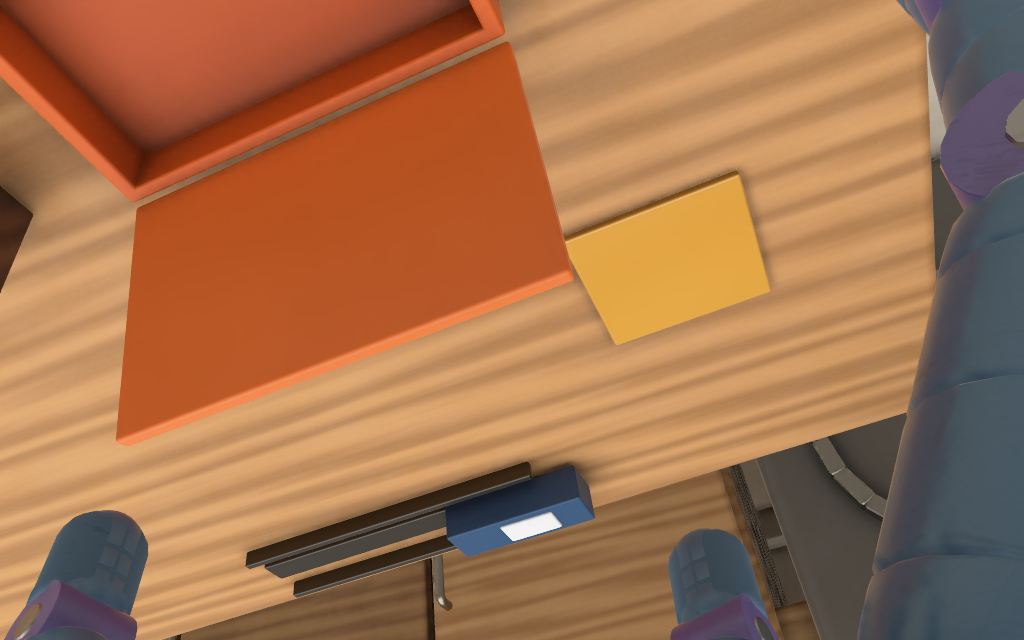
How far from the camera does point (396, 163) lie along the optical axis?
0.385 meters

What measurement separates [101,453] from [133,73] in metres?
0.365

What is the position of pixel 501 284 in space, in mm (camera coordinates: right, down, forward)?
(-4, -14, 330)

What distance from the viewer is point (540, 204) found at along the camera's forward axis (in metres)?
0.341

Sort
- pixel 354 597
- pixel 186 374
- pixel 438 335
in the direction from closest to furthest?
pixel 186 374 → pixel 438 335 → pixel 354 597

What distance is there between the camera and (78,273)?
0.523 meters

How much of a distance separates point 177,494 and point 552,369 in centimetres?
35.0

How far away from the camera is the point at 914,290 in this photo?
62.4cm

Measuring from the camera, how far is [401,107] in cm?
40.1

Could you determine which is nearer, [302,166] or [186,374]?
[186,374]

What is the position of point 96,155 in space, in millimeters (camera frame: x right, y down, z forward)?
(-210, -83, 418)

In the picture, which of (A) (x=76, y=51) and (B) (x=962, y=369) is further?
(A) (x=76, y=51)

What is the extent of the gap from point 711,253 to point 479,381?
205mm

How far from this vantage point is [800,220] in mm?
557

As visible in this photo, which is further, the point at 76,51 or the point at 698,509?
the point at 698,509

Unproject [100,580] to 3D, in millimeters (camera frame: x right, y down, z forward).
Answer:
(-93, 59, 187)

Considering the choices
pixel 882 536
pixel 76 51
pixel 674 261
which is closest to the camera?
pixel 882 536

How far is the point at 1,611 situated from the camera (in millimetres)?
844

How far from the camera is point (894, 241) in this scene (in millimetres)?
582

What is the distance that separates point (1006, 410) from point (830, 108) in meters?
0.475

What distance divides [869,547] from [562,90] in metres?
0.999

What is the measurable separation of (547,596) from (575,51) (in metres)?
1.100

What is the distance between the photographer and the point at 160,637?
0.930m
